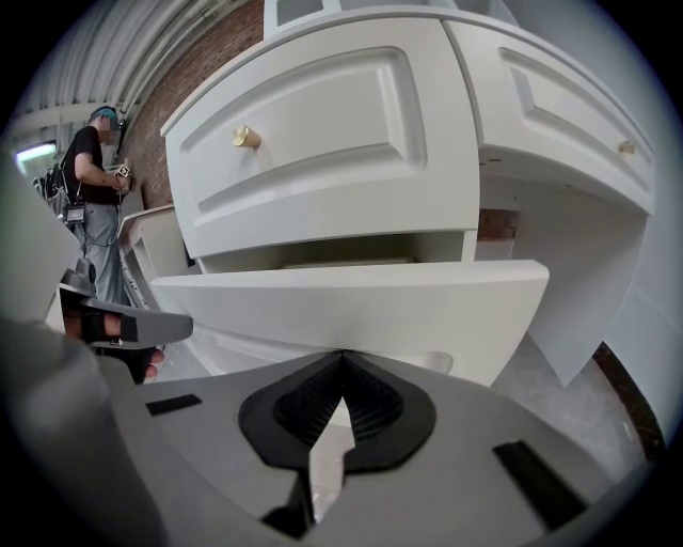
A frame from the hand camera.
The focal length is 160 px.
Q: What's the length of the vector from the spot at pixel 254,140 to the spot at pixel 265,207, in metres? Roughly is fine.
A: 0.06 m
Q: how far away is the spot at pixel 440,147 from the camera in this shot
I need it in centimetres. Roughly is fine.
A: 9 cm
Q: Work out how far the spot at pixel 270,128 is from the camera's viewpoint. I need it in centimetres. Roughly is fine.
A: 11 cm
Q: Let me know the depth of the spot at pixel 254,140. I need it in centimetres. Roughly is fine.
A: 11 cm
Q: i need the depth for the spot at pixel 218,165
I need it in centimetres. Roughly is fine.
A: 14 cm
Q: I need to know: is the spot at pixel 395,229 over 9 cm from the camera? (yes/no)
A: yes
